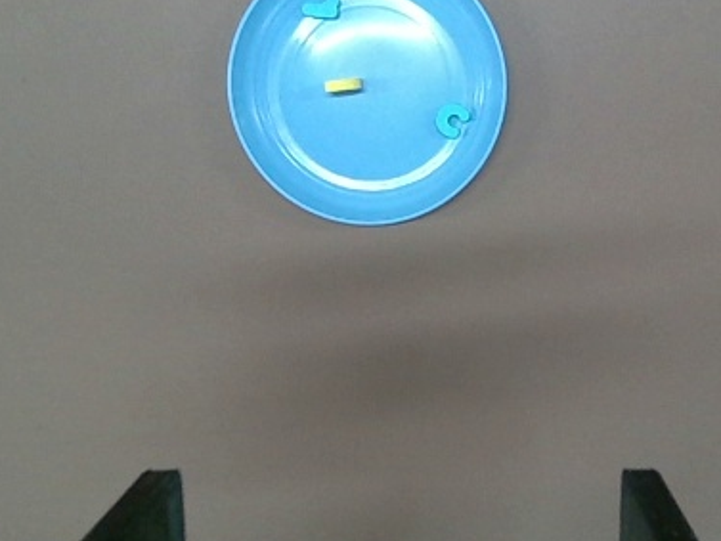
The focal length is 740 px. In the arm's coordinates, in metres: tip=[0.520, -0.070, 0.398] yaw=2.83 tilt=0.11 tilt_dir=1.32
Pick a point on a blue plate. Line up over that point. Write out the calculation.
Blue plate: pixel (368, 81)
Spot straight below the gripper: (434, 187)
Error right in the image ≈ -0.046 m
Error up in the image ≈ 0.078 m
Image right, in the arm's axes = (cos(yaw), sin(yaw)) = (cos(2.83), sin(2.83)) = (-0.952, 0.307)
Image up, in the arm's axes = (-sin(yaw), cos(yaw)) = (-0.307, -0.952)
Move = error right × image right + error up × image up = -0.046 × (-0.952, 0.307) + 0.078 × (-0.307, -0.952) = (0.020, -0.088) m
Goal = tip + move = (0.520, -0.070) + (0.020, -0.088) = (0.540, -0.158) m
Length of the move = √(0.020² + (-0.088)²) = 0.090 m
Lined up to begin with (within 0.02 m)? 0.090 ≥ 0.02, so no
